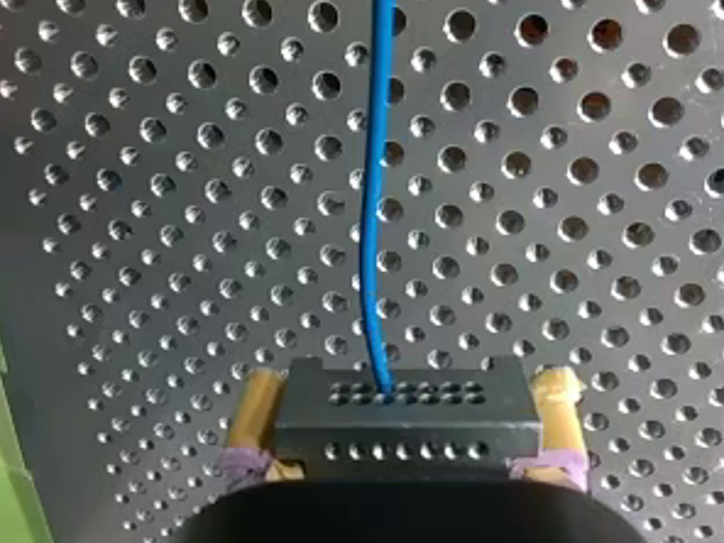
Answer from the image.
1. How far does the camera sit from point (8, 84) in m? Answer in a sentence.
Point (8, 84) sits about 0.256 m away.
2. Say how much deeper point (45, 483) sits than point (673, 209). (in m) Tell me briefly.
0.143 m, approximately.
3. I'd like to know the distance between point (348, 204) and point (673, 209). (in m) Tell me briefly.
Around 0.103 m.
4. I'm trying to figure out how much farther back point (199, 231) is than point (336, 25). Any idea in m? Answer in a sentence.
I'd say 0.048 m.
